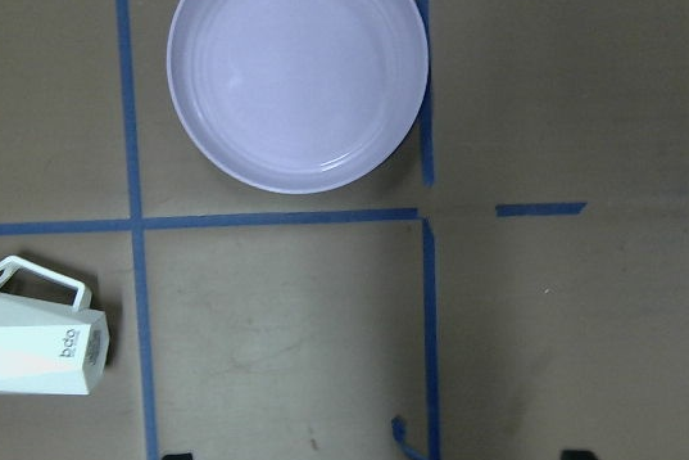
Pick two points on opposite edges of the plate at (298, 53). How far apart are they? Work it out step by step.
Real span ≈ 20.0 cm
Edge pixels: (167, 64), (427, 64)
Span in the image = 427 − 167 = 260 px
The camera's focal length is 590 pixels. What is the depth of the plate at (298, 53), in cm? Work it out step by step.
Distance from the camera = focal length × real span ÷ span in the image = 590 × 20.0 ÷ 260 = 45.4 cm
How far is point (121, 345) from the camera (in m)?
0.501
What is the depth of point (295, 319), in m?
0.498
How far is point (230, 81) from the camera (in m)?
0.475
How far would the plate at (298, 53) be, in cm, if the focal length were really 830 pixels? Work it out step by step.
Distance from the camera = focal length × real span ÷ span in the image = 830 × 20.0 ÷ 260 = 63.8 cm
